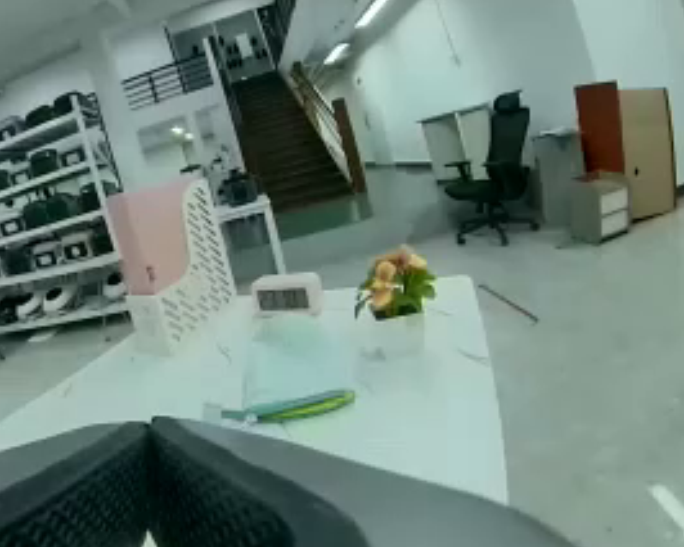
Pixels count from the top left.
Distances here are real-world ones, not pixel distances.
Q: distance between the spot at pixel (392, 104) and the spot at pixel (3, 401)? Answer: 552 centimeters
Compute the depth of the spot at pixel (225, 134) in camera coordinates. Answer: 408 centimeters
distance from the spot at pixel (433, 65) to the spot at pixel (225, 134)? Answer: 252 centimeters
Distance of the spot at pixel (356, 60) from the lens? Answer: 536 centimeters
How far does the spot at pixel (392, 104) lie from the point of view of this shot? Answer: 533 centimeters
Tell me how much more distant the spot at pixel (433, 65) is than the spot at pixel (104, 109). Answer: 160 centimeters
